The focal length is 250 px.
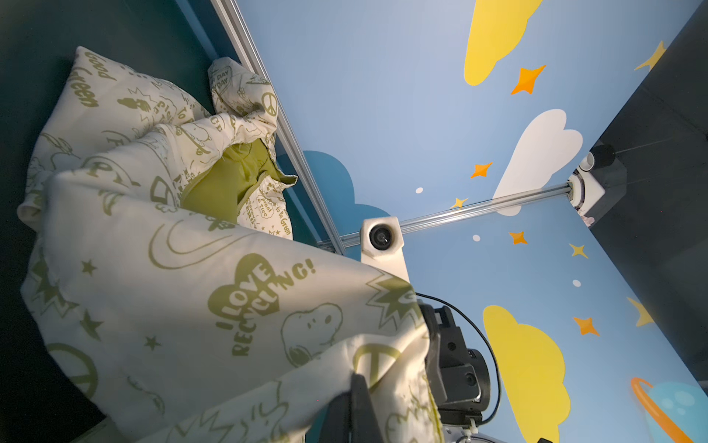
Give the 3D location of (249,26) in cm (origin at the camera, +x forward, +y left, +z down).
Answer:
(42.6, 17.2, -34.9)

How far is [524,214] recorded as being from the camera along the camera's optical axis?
0.858 m

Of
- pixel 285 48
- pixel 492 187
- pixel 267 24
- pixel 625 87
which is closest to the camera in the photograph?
pixel 267 24

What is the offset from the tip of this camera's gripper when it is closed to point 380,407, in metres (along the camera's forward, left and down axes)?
(0.003, -0.013, 0.009)

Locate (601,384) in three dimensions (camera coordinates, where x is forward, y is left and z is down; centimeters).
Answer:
(63.2, -65.4, 33.5)

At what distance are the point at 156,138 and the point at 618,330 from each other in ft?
3.479

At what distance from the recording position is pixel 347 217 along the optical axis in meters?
0.888

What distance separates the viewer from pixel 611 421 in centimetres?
60.0

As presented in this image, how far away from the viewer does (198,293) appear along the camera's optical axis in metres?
0.124

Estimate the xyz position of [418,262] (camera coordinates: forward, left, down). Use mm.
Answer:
(874, -247, 64)

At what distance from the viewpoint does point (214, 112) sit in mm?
419

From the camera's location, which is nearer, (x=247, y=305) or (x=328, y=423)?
(x=328, y=423)

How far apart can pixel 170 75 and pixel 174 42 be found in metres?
0.061

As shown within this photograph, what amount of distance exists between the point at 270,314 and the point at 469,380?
0.141 meters

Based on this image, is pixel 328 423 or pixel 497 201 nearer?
pixel 328 423

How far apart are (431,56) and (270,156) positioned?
378 millimetres

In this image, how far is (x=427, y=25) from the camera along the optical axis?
452mm

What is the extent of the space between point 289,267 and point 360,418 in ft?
0.250

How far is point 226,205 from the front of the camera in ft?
1.026

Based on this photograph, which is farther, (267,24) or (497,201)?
(497,201)

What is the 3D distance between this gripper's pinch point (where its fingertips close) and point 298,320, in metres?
0.043

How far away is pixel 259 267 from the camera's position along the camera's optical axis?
0.127 metres

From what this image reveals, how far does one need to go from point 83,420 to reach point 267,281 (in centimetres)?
17.1

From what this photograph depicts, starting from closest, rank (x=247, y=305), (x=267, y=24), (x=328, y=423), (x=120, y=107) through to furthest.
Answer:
1. (x=328, y=423)
2. (x=247, y=305)
3. (x=120, y=107)
4. (x=267, y=24)

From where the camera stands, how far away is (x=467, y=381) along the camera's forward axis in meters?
0.169

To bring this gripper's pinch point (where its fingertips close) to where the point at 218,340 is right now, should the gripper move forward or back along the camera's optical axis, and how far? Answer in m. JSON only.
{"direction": "forward", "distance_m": 0.031}

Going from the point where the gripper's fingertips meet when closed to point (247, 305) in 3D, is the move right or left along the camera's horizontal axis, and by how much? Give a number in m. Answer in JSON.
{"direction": "left", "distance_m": 0.051}
